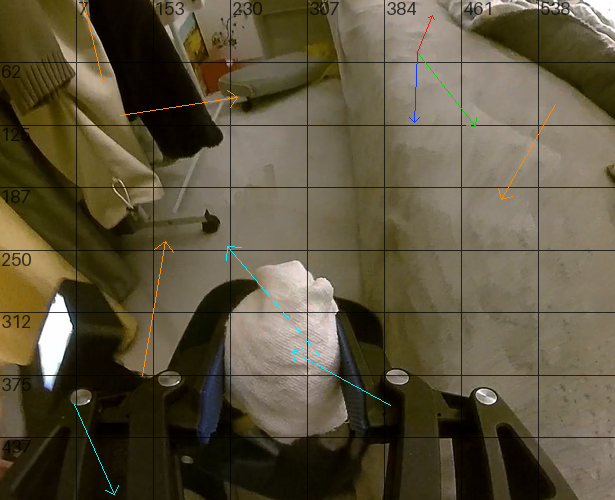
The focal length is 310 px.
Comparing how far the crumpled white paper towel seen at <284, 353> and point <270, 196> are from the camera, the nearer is the crumpled white paper towel seen at <284, 353>.
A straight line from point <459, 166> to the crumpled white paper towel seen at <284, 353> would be 7.9 inches long.
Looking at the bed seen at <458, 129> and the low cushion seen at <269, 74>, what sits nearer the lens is the bed.
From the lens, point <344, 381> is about 3.5 inches away.
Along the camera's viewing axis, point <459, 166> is 8.3 inches out.
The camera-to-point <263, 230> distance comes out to 30.0 inches.
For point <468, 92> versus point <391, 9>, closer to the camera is point <468, 92>.
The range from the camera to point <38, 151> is 14.8 inches.
